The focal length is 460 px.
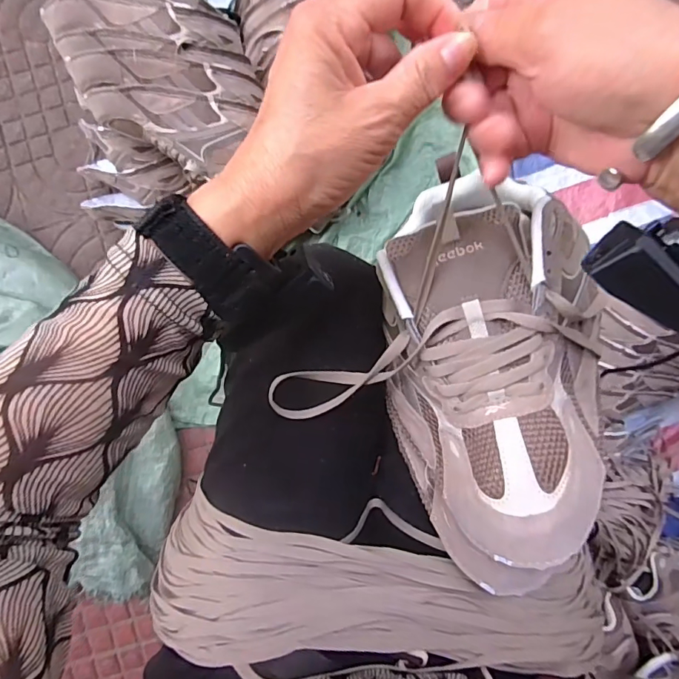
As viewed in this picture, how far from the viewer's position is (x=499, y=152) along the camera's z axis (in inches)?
8.19

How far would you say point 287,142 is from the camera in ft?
0.618

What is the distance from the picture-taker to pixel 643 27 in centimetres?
15.8

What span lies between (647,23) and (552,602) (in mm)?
346

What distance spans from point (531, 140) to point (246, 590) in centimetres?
33.5

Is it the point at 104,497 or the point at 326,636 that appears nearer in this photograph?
the point at 326,636

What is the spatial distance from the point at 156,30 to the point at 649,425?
902mm

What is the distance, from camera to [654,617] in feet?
2.062

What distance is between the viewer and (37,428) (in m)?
0.187

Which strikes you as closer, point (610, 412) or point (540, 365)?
point (540, 365)

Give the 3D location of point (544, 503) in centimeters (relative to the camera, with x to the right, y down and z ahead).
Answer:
(11.5, 9.2, 25.8)

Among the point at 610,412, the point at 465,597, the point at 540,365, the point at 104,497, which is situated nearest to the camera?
the point at 540,365

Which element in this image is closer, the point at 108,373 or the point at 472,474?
the point at 108,373

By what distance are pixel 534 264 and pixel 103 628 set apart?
36.83 inches

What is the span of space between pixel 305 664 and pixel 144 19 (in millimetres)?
683

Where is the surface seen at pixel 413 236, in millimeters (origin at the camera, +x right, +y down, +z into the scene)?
(47, -66, 291)

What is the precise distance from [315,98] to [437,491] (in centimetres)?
25.7

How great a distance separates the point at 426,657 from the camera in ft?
0.948

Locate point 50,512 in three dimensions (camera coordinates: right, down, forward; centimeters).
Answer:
(-12.8, 7.6, 20.2)

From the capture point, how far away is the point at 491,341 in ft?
0.918

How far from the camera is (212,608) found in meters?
0.327

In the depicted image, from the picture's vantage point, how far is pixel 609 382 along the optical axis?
2.175 ft

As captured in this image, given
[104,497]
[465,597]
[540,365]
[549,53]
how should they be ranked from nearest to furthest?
1. [549,53]
2. [540,365]
3. [465,597]
4. [104,497]
